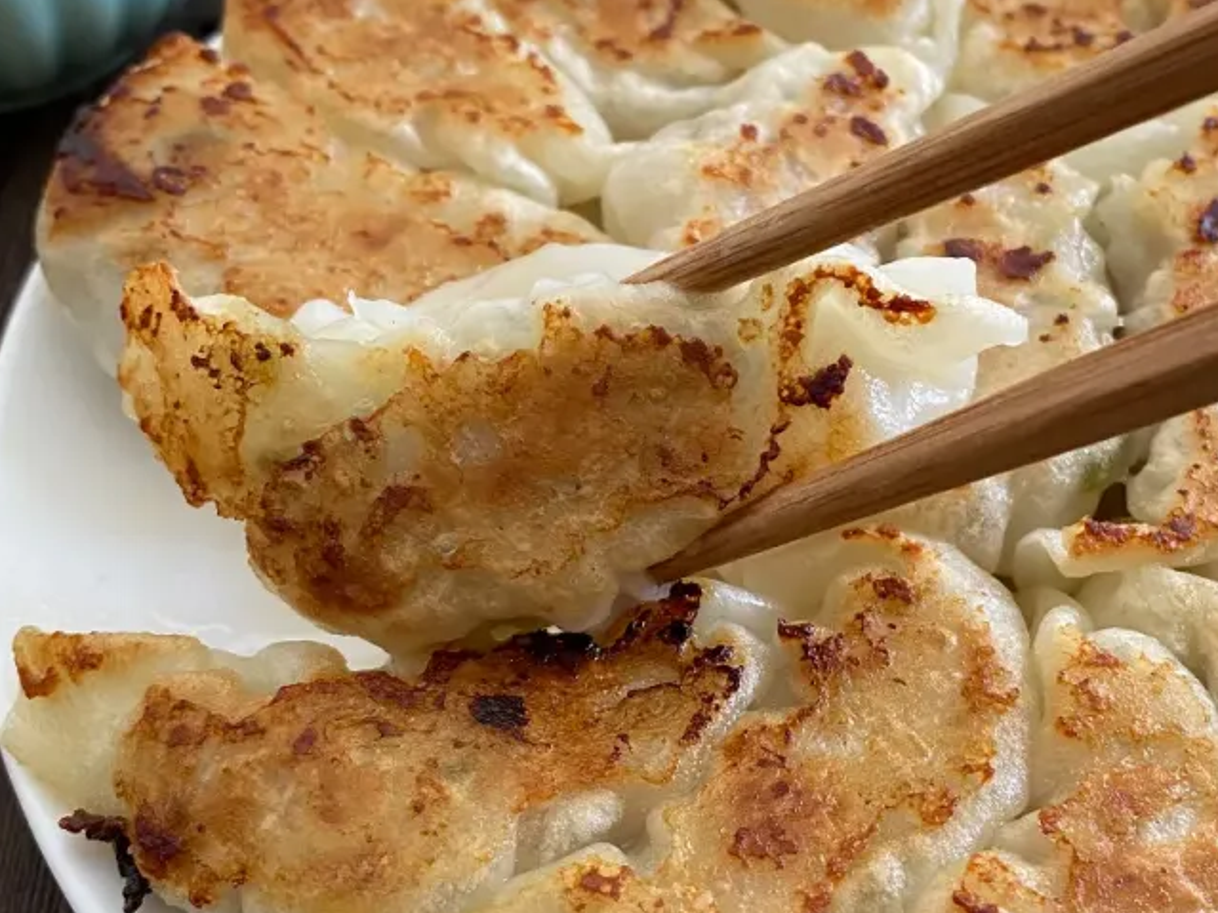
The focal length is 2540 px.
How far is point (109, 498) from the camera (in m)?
0.293
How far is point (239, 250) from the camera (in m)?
0.293
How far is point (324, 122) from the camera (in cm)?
30.8
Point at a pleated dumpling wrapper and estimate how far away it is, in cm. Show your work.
Pixel: (530, 424)
Opposite edges: (172, 467), (1022, 334)
Size in the image = sqrt((1022 - 172)**2 + (467 - 334)**2) = 860 px
Real size ~ 8.7 cm
Depth = focal length * real size / size in the image = 2540 * 8.7 / 860 = 25.7 cm
